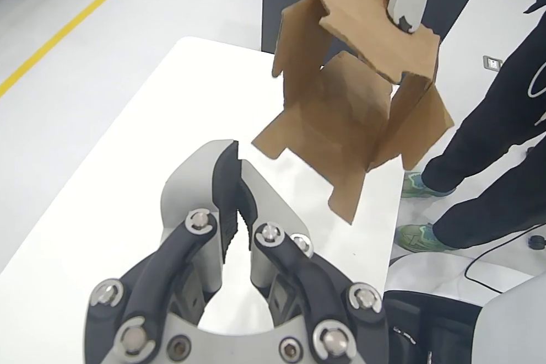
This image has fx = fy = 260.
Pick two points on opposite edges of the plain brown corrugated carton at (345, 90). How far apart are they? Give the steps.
Actual size ≈ 9.6 cm
Edge pixels: (278, 35), (423, 155)
Size in pixels = √((423 - 278)² + (155 - 35)²) = 188 px
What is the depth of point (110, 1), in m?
2.02
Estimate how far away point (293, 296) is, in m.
0.07
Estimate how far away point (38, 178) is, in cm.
129.9
